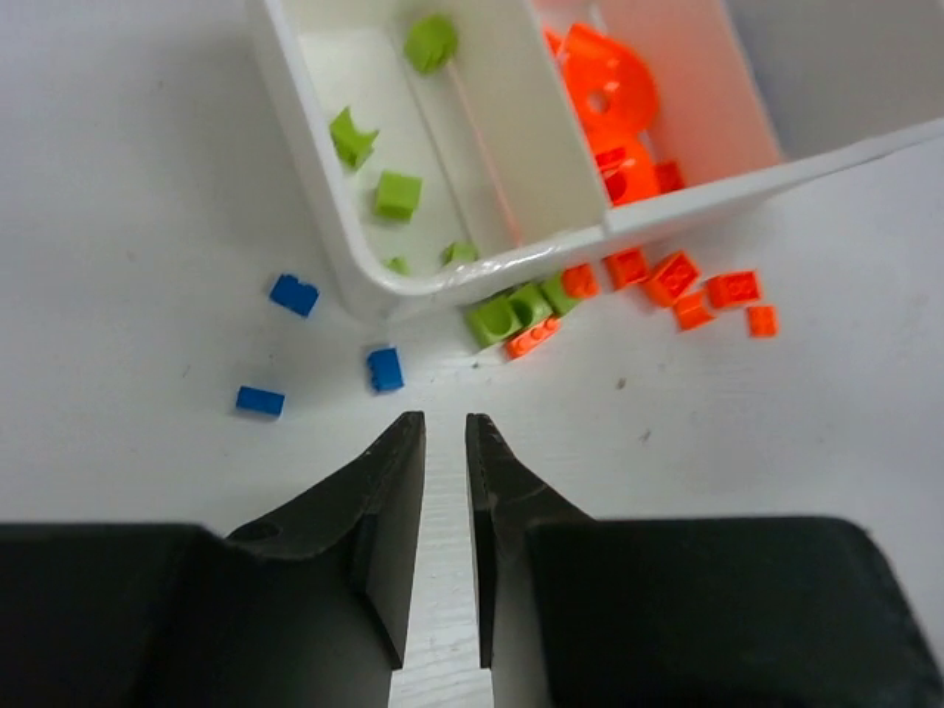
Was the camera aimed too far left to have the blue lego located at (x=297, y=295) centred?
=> no
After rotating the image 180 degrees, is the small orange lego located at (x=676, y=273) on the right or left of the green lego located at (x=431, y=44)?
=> left
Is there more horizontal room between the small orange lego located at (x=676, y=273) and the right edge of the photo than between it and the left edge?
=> no
